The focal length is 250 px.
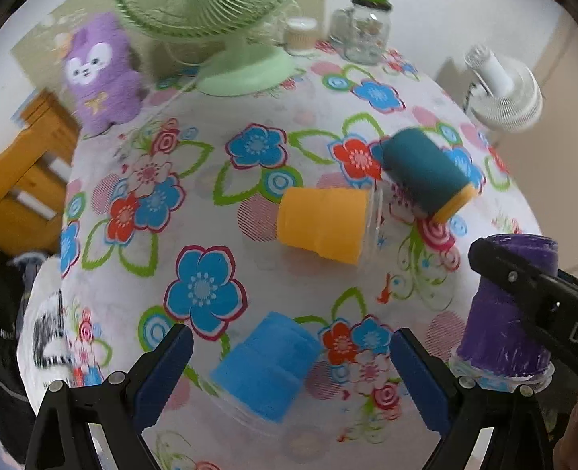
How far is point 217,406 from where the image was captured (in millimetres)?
184

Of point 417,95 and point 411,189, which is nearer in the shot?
point 411,189

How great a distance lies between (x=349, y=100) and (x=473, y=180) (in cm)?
21.7

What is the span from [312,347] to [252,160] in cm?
21.6

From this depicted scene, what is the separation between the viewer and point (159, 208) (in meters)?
0.26

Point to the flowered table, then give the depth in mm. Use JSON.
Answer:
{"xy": [215, 226], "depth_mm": 252}

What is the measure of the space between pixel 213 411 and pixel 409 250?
256 mm

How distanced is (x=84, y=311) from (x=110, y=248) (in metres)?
0.09

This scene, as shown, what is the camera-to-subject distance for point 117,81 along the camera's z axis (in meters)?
0.27

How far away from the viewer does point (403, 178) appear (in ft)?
0.82

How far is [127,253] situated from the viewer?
0.24 metres

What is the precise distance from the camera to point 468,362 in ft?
0.31

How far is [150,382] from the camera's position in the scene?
0.213ft

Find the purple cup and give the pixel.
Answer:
(509, 318)

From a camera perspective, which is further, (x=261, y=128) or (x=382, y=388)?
(x=261, y=128)

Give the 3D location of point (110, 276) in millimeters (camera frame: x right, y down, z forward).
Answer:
(-211, 44, 232)

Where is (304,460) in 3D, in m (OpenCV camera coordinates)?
(0.015, 0.212, 0.161)

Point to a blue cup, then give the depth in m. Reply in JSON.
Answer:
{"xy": [265, 368], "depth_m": 0.147}

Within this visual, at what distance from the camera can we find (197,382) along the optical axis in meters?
0.19

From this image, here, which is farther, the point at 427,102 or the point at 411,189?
the point at 427,102
